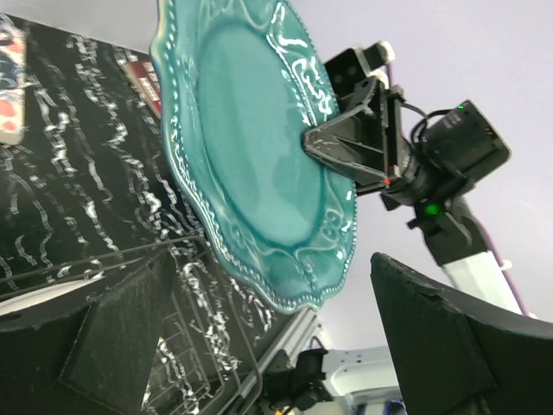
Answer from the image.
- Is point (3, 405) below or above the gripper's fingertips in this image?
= below
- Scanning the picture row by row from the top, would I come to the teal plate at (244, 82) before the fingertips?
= yes
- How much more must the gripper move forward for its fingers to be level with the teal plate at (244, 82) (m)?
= 0.103
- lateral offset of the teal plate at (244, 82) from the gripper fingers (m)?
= left: 0.018
